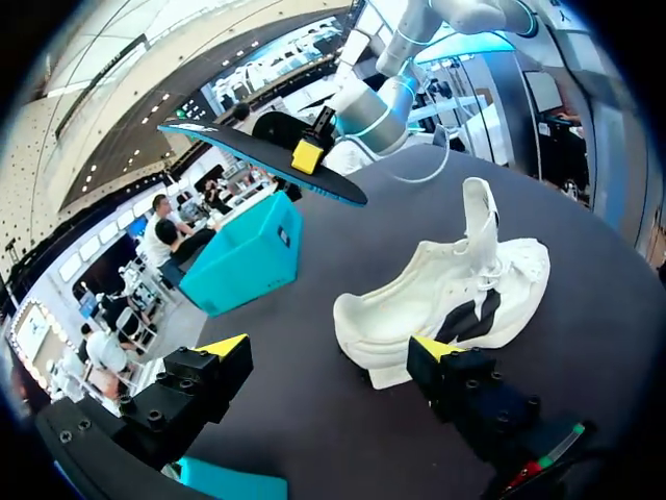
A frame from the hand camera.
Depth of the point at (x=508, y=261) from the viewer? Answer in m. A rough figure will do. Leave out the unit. 0.17
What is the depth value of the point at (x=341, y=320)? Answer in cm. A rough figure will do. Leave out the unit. 20
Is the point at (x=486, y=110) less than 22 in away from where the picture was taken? No
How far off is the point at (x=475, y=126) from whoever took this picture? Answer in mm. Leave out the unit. 1417
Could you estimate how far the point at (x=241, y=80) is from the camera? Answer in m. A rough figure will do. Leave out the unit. 4.49
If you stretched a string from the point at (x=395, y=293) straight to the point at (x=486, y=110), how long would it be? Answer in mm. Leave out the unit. 2379
